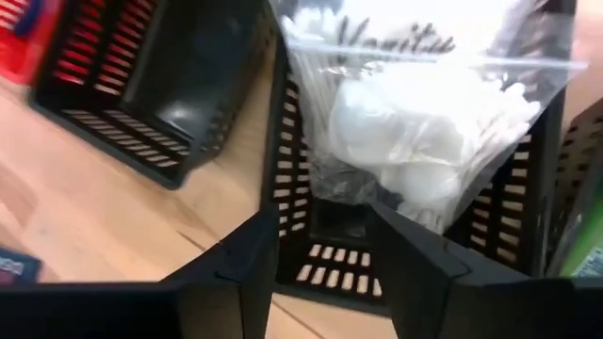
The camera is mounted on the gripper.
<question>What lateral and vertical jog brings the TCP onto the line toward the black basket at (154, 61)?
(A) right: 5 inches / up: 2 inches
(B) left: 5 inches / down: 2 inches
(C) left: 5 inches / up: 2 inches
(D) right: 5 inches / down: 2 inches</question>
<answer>C</answer>
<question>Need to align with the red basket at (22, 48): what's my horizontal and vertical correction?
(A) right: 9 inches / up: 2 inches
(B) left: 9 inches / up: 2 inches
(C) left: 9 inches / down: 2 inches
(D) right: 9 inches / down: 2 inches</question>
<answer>B</answer>
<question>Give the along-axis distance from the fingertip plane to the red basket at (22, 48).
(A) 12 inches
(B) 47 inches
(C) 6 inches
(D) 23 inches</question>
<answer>C</answer>
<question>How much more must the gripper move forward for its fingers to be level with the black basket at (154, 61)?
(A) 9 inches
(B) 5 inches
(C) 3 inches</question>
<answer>B</answer>
